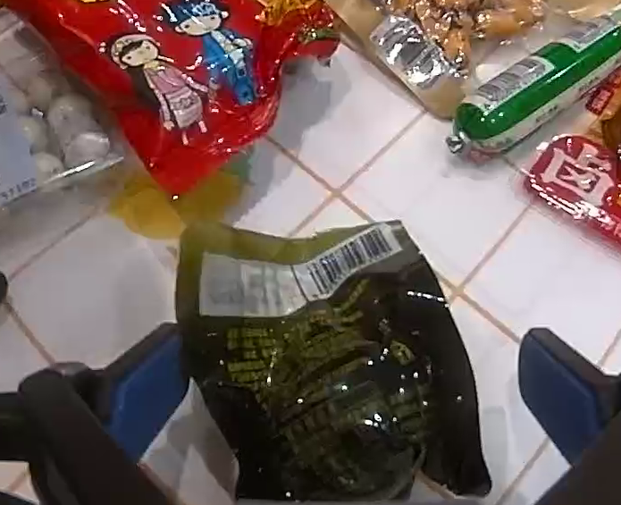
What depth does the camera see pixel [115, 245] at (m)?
0.194 meters
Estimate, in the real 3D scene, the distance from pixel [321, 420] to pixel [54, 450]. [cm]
6.9 centimeters
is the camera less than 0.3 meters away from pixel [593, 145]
Yes
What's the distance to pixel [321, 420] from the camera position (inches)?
5.2 inches
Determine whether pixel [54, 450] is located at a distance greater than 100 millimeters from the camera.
No
